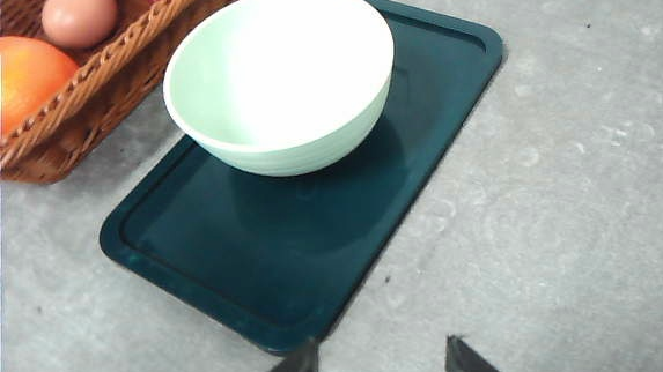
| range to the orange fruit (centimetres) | 32.6 |
